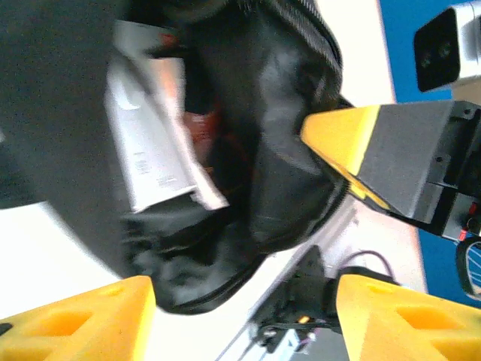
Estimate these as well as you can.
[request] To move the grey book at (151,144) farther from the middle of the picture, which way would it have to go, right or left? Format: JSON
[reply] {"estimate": "left"}
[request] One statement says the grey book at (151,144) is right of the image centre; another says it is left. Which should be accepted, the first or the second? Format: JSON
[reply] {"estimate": "the second"}
